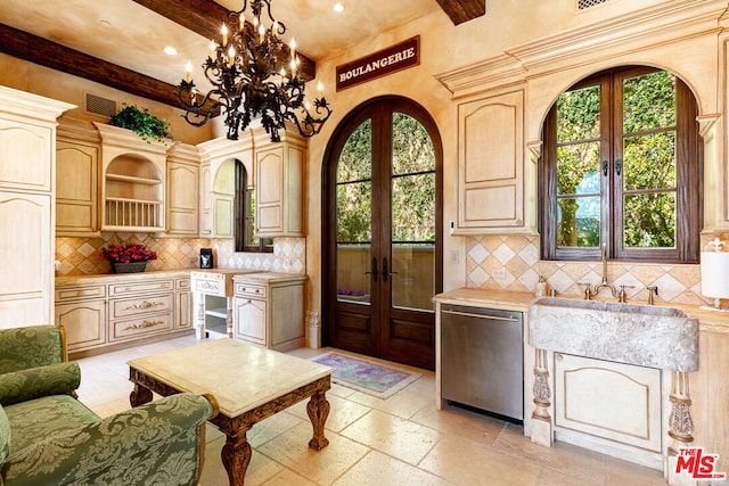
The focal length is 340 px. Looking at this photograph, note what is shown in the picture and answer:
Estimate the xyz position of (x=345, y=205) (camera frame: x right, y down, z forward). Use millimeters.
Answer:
(-228, -457, 4172)

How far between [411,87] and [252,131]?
6.79ft

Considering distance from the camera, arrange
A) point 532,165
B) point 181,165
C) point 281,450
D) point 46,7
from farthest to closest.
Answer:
point 181,165
point 46,7
point 532,165
point 281,450

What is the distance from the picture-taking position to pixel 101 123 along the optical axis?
436cm

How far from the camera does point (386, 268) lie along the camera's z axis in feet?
12.4

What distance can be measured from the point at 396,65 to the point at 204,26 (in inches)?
75.8

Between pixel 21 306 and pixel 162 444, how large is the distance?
126 inches

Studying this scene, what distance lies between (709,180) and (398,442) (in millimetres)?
2575

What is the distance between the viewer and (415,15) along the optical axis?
11.6 ft

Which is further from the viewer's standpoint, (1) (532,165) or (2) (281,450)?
(1) (532,165)

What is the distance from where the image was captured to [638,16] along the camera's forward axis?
211 centimetres

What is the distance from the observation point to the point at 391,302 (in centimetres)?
377

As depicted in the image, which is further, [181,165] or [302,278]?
[181,165]

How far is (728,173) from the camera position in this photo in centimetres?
192

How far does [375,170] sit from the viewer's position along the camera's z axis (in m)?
3.88

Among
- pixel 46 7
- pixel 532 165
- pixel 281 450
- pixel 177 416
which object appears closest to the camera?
pixel 177 416

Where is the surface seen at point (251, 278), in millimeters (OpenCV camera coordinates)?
(-1349, 420, 4086)

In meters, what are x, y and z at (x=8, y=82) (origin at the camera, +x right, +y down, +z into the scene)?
(-3.98, -1.80, 3.84)

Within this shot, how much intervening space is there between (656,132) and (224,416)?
328 cm

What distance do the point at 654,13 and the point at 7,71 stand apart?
238 inches

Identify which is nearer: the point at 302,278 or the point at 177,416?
the point at 177,416

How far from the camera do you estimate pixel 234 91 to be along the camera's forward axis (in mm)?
2062

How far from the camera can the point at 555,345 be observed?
217 cm
